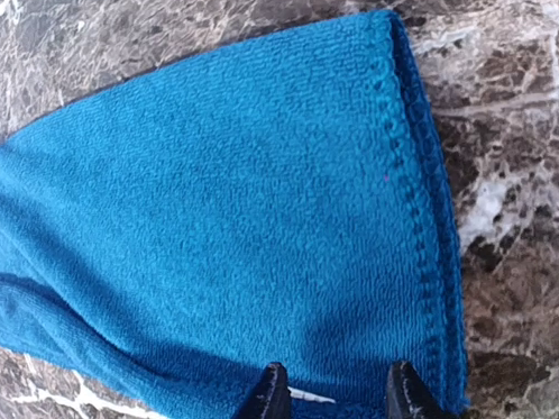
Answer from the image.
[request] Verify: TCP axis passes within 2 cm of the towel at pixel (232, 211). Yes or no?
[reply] No.
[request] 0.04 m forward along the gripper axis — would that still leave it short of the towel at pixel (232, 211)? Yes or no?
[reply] No.
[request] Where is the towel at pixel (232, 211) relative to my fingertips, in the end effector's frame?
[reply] Left 2.9 cm, then up 3.6 cm, then forward 2.8 cm.
